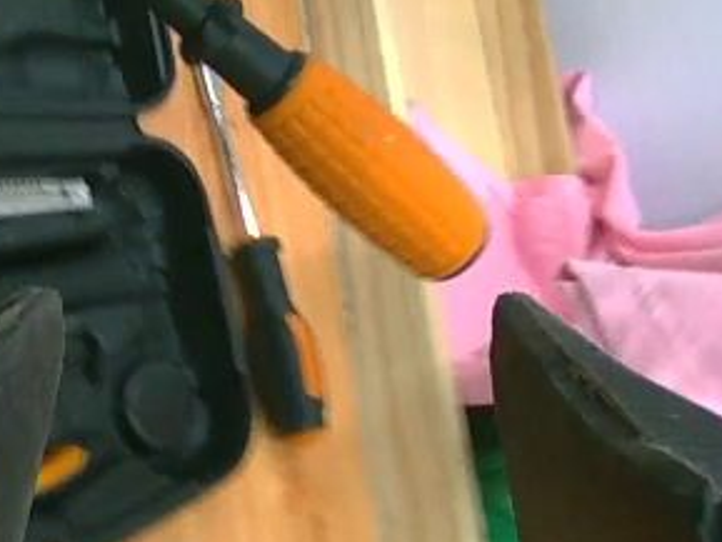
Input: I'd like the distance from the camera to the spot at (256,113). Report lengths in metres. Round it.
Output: 0.21 metres.
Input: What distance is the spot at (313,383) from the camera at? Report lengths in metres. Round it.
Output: 0.45 metres.
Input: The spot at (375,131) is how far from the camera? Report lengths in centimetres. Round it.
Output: 21 centimetres.
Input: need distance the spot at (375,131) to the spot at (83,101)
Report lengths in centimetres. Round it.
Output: 19 centimetres.
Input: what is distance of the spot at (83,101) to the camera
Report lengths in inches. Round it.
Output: 14 inches.
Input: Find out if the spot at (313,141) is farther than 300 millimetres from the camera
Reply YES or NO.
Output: NO.
